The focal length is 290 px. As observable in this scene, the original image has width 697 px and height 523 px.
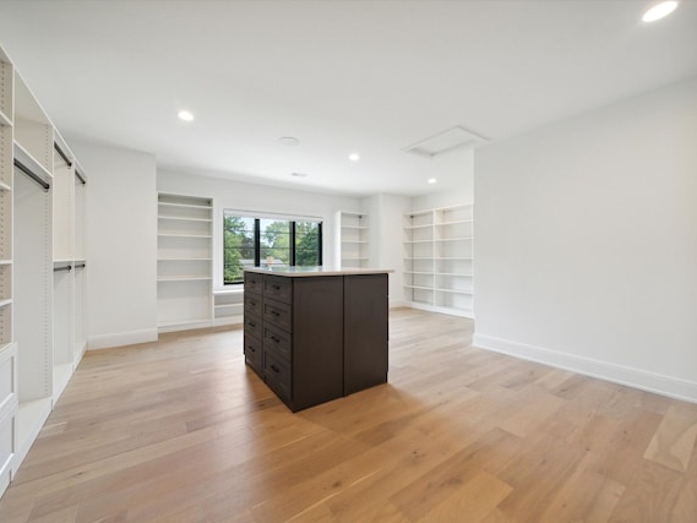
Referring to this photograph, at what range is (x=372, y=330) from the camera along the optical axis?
254 cm

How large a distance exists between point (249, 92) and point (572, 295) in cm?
361

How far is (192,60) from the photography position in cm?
197

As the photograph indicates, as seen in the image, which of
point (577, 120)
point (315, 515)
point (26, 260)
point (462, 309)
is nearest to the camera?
point (315, 515)

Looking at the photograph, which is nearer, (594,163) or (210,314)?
(594,163)

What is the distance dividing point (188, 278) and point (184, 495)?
3.62m

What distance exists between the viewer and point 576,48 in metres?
2.01

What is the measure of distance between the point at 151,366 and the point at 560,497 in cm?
337

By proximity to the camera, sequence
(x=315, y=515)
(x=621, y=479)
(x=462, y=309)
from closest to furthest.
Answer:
(x=315, y=515) < (x=621, y=479) < (x=462, y=309)

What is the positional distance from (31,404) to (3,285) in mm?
1083

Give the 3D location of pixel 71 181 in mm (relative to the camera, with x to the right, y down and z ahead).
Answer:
(-2842, -812, 2766)

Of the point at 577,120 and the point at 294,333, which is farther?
the point at 577,120

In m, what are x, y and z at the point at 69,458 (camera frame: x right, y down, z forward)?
(-1.57, 1.11, 1.51)

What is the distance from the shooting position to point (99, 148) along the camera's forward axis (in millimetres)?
3376

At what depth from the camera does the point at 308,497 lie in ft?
4.39

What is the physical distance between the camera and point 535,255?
10.7 ft

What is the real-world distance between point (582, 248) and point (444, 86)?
2.07 metres

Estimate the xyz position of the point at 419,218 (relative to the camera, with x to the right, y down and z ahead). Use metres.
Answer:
(1.64, -1.01, 6.89)

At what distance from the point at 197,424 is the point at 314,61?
8.70ft

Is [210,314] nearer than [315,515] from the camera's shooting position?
No

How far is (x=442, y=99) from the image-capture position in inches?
103

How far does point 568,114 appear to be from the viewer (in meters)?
2.94

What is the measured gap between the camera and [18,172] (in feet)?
5.92
